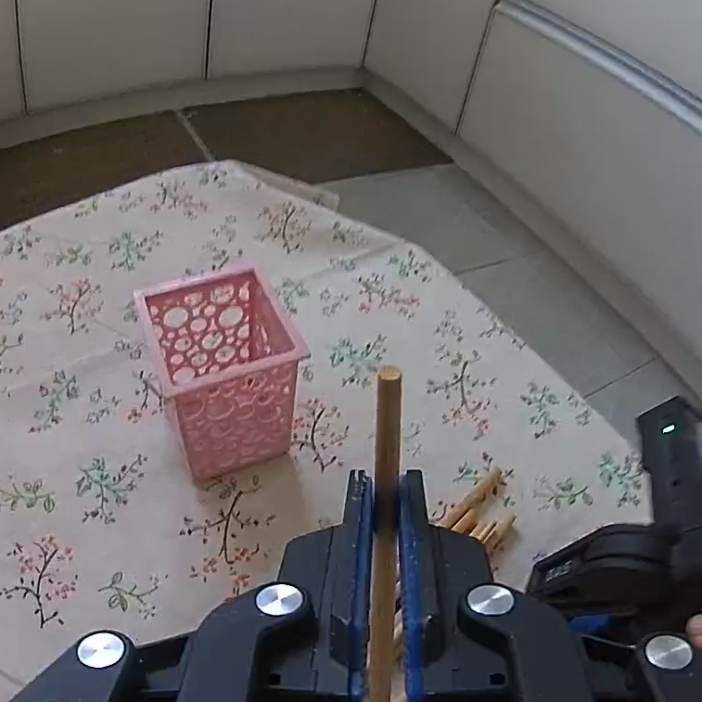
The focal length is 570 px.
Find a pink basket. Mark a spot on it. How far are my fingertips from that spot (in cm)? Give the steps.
Where the fingertips would meet: at (388, 499), depth ≈ 13.1 cm
Pink basket: at (227, 347), depth ≈ 34.8 cm
Forward = object depth - fingertip depth = 34.8 - 13.1 = 21.7 cm
Right of the fingertips ≈ -10.1 cm
Down from the fingertips ≈ -3.7 cm
Total distance = √(forward² + right² + down²) = √(21.7² + (-10.1)² + (-3.7)²) = 24.2 cm
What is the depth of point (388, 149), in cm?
120.5
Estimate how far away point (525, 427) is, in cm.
42.0
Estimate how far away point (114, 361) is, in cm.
38.4
